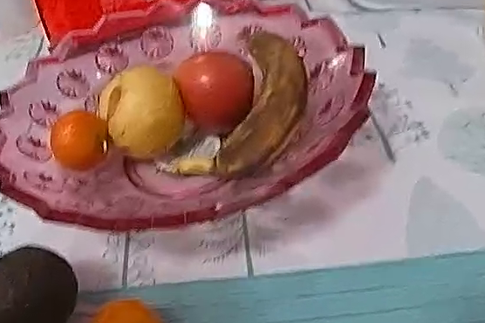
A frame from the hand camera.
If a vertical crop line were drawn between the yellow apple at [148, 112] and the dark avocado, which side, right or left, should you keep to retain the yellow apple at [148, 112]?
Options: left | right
right

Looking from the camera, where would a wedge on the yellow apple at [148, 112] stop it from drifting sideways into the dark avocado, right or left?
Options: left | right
left

